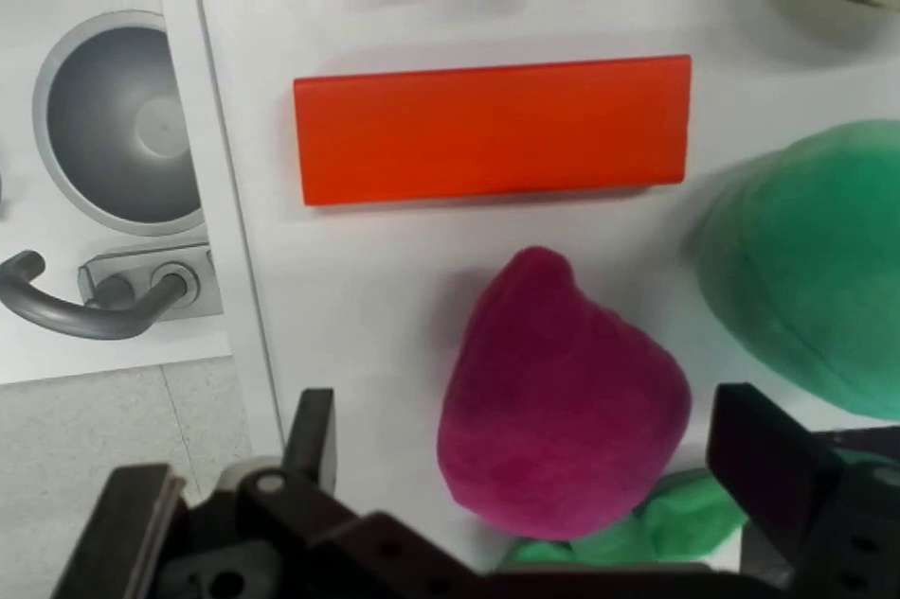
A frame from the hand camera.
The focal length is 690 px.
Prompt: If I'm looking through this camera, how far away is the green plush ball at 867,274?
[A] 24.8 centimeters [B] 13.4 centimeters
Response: B

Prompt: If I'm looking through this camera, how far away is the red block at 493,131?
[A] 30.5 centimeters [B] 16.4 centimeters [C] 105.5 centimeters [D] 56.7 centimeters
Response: B

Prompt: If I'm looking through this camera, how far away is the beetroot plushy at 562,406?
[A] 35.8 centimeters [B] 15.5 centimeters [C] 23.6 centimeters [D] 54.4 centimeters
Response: B

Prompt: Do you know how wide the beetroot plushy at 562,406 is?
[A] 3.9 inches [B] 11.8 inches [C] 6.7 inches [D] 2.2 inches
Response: D

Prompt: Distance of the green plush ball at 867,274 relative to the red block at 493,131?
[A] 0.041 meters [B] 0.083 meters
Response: B

